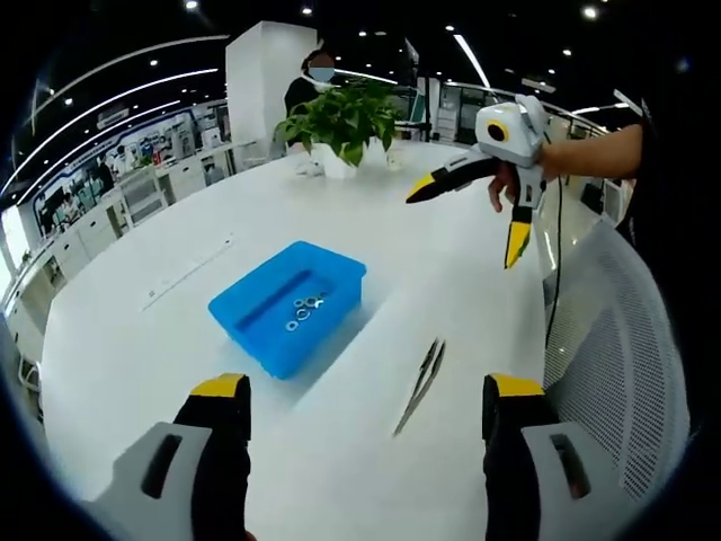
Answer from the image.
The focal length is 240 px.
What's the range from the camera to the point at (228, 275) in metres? 0.358
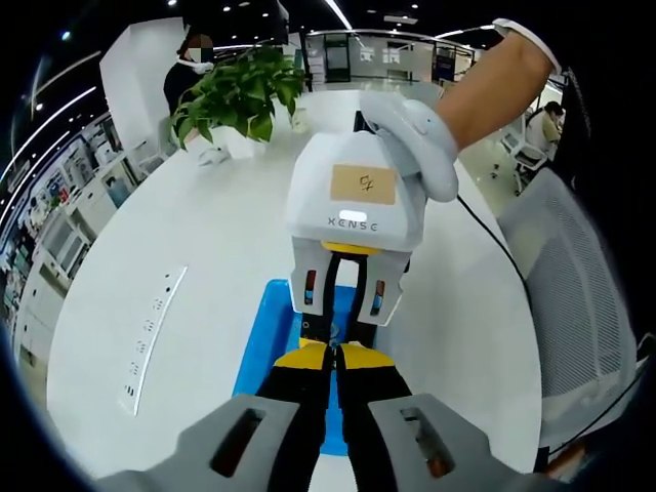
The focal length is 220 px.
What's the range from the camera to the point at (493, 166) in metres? 1.932
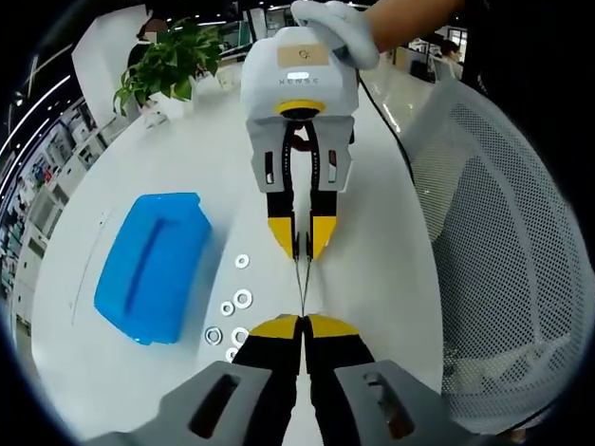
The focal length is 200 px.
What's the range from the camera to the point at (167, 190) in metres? 0.298
